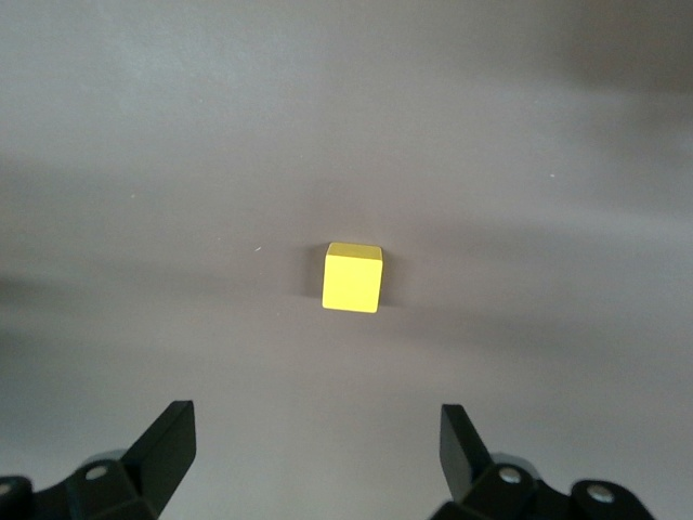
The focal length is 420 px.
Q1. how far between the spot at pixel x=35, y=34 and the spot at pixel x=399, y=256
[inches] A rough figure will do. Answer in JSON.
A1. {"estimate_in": 15}

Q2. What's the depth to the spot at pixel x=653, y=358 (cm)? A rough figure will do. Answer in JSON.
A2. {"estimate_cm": 42}

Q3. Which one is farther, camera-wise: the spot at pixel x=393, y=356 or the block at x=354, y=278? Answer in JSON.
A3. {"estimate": "spot at pixel x=393, y=356"}

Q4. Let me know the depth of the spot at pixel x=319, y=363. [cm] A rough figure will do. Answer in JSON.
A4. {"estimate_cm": 45}

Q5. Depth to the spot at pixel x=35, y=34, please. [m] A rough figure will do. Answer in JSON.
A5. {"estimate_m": 0.36}

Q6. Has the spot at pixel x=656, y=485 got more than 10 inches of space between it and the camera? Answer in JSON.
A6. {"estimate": true}

